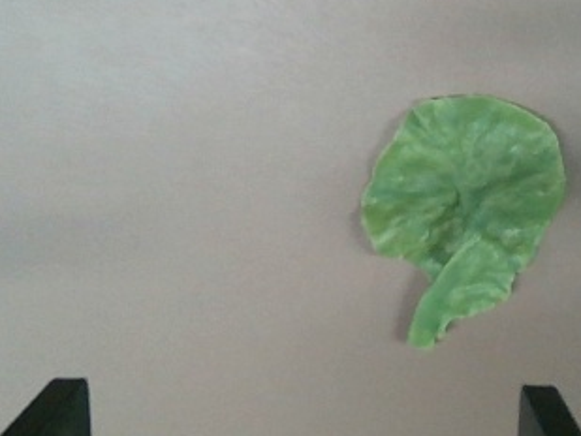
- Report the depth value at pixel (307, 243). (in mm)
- Around 420 millimetres.
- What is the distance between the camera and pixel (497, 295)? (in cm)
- Close to 40.3 centimetres.
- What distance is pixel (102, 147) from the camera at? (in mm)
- It's about 419 millimetres away.
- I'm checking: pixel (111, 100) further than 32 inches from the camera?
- no
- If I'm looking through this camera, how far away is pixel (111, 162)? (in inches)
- Maybe 16.6 inches.
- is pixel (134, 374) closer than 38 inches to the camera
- yes
